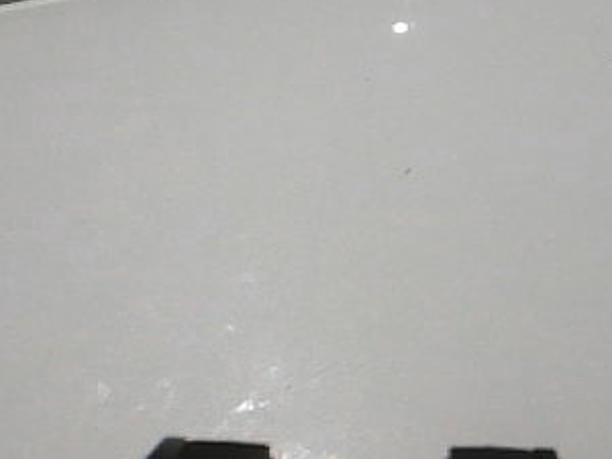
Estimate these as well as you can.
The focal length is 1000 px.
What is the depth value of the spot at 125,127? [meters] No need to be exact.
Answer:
0.68m
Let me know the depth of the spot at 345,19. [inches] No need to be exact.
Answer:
28in
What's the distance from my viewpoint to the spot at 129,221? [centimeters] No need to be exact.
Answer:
62cm
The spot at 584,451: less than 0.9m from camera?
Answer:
Yes
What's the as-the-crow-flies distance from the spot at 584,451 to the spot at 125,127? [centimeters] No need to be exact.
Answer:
37cm
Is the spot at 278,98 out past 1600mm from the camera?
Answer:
No
